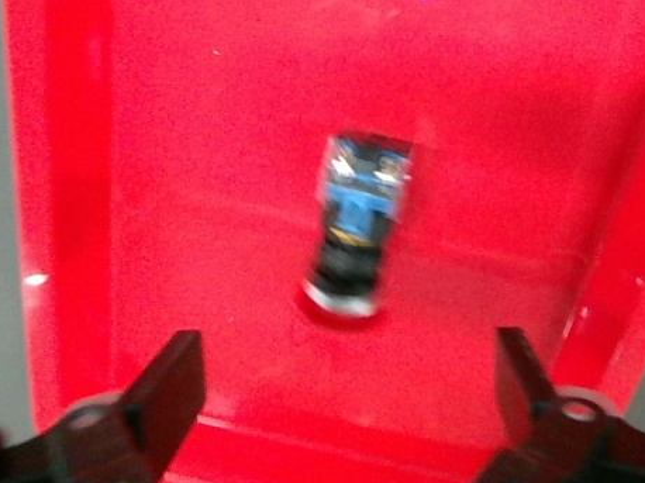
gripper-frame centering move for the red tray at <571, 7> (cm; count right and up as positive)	8, 12
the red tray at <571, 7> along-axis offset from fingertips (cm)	5
